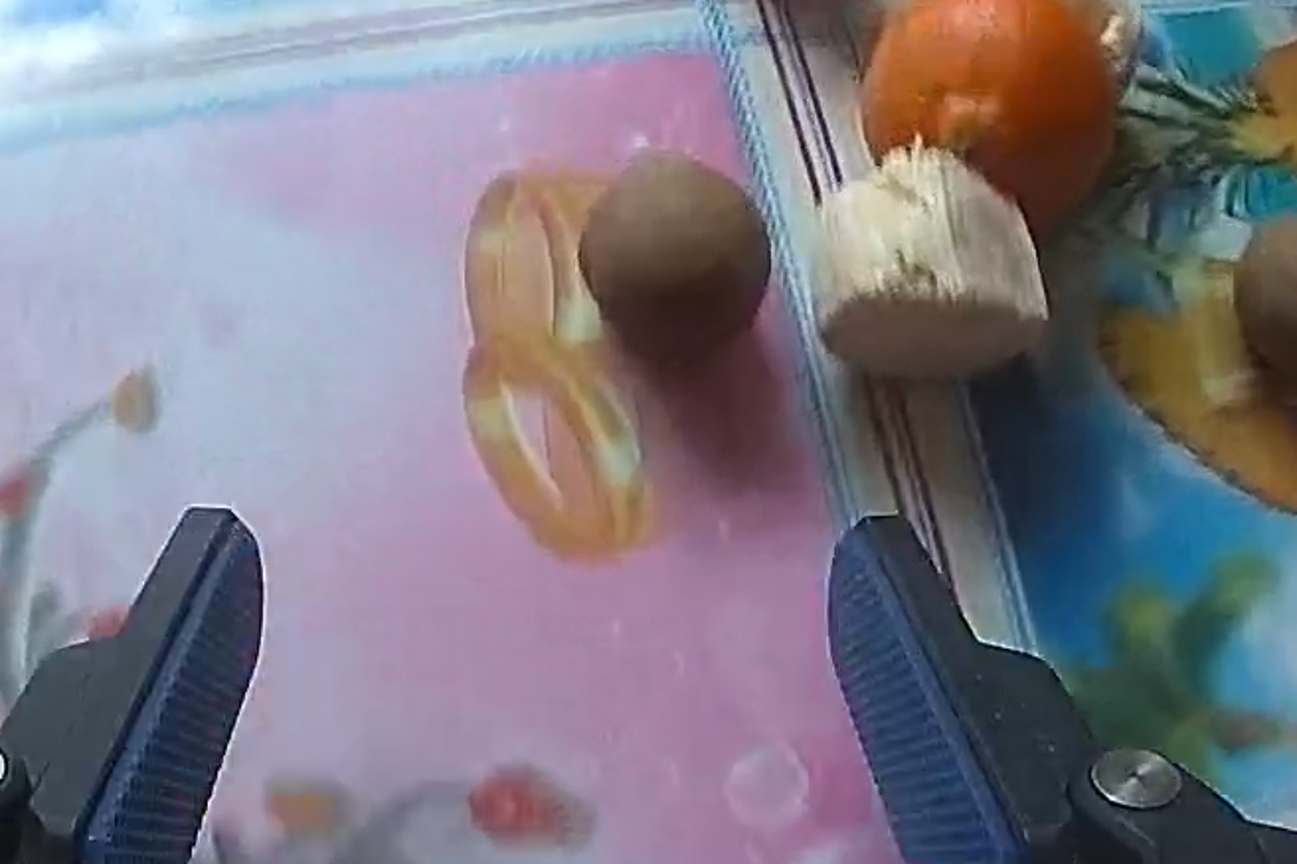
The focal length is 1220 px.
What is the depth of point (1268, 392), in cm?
15.5
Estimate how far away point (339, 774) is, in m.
0.13
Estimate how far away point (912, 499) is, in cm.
14.9
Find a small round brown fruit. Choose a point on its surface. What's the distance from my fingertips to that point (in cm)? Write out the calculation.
Where the fingertips would meet: at (538, 569), depth ~ 13.1 cm
Small round brown fruit: at (671, 250), depth ~ 14.3 cm
Ahead = object depth - fingertip depth = 14.3 - 13.1 = 1.2 cm
Right of the fingertips ~ 1.6 cm
Down from the fingertips ~ -3.5 cm
Total distance = sqrt(ahead**2 + right**2 + down**2) = sqrt(1.2**2 + 1.6**2 + (-3.5)**2) = 4.0 cm
